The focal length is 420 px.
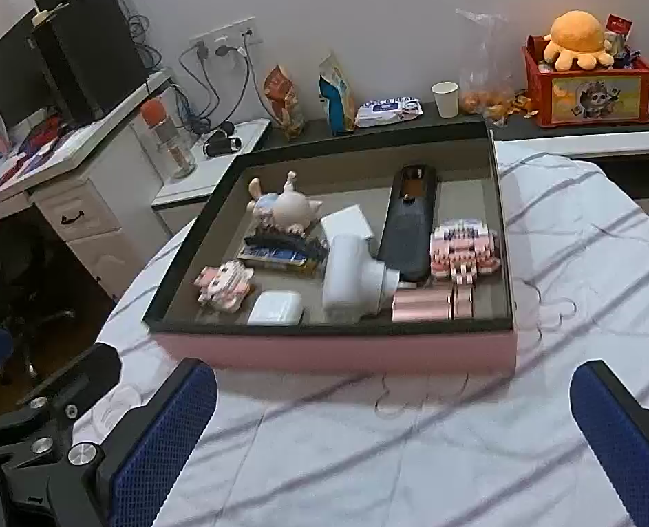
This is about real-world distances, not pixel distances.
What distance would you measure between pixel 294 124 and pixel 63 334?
140.7cm

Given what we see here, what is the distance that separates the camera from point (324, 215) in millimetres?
429

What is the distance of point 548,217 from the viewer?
332mm

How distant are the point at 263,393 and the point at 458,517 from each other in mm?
167

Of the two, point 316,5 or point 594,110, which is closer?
point 594,110

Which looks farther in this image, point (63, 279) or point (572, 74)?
point (63, 279)

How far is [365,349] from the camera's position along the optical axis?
10.52 inches

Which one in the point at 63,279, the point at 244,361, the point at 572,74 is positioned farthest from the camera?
the point at 63,279

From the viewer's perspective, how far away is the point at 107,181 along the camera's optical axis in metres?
1.054

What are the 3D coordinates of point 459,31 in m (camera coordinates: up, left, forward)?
(0.652, -0.360, 1.021)

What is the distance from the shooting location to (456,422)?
24.5cm

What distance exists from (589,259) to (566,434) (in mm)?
148

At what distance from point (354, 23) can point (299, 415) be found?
1119 mm

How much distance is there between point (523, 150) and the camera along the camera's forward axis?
0.409 m

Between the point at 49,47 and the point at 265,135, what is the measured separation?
76.7 cm

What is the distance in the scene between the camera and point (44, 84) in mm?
1222

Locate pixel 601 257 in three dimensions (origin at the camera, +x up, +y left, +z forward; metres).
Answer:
(0.003, -0.217, 0.285)

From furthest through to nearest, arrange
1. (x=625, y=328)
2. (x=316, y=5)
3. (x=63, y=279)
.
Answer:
(x=63, y=279) > (x=316, y=5) > (x=625, y=328)

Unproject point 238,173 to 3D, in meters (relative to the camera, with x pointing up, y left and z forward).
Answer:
(0.100, 0.099, 0.470)

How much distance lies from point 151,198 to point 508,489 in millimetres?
1248

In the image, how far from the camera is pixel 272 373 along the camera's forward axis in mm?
320
